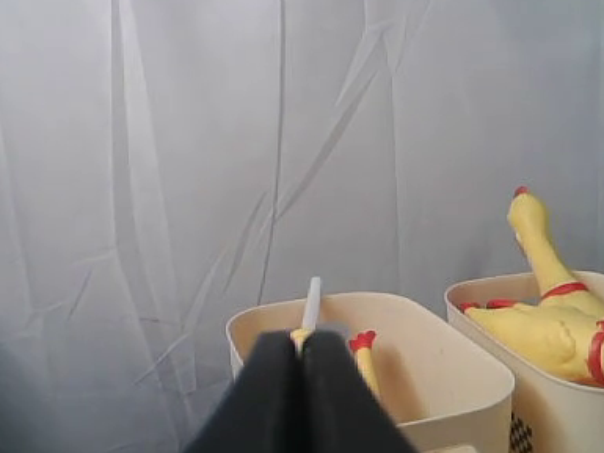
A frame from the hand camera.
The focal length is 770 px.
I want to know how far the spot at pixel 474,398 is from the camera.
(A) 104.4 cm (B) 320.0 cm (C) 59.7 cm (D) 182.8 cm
C
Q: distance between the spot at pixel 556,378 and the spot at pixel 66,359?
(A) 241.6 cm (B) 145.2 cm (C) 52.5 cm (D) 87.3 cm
C
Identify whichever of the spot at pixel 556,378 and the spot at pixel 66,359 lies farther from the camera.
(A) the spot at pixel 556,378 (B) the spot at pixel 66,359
B
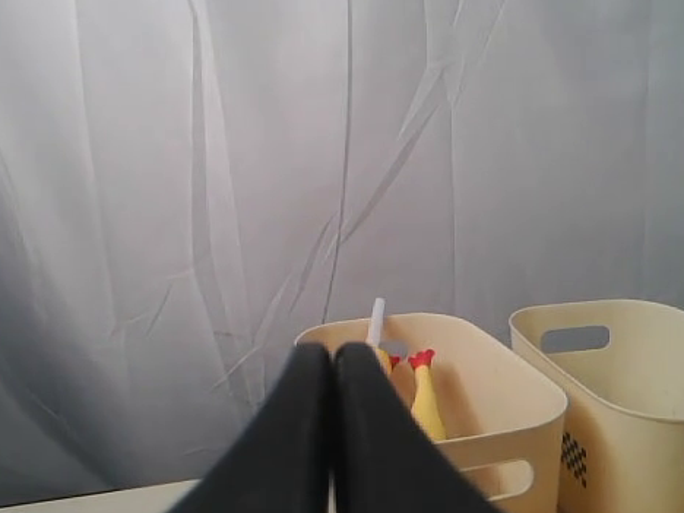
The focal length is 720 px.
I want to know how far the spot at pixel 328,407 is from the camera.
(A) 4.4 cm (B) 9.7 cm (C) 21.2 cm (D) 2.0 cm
B
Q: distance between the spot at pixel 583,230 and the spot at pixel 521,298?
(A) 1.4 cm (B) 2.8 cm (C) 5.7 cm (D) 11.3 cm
D
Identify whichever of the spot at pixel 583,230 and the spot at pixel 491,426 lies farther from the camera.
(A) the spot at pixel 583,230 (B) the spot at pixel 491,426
A
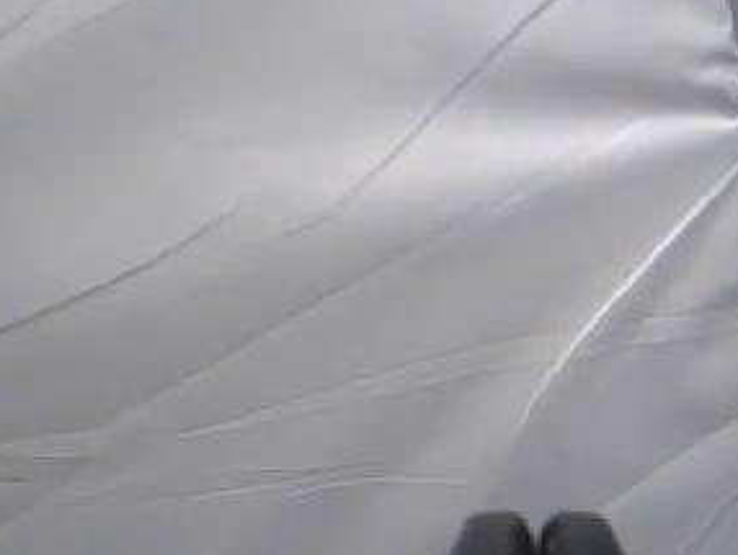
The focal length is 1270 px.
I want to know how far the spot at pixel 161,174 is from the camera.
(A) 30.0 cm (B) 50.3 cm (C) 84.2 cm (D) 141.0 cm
C
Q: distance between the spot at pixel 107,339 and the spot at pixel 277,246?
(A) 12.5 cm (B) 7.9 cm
A
